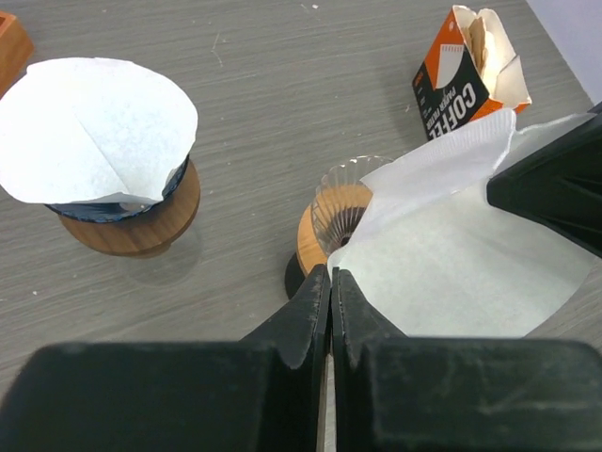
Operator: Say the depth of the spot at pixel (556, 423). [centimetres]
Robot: 2.9 cm
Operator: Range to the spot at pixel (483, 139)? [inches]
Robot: 6.0 in
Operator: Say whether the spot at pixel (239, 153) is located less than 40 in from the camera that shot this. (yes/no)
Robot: yes
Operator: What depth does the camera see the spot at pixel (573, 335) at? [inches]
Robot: 18.6 in
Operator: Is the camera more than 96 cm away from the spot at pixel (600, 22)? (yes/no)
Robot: no
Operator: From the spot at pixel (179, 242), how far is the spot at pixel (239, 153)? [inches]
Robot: 5.1 in
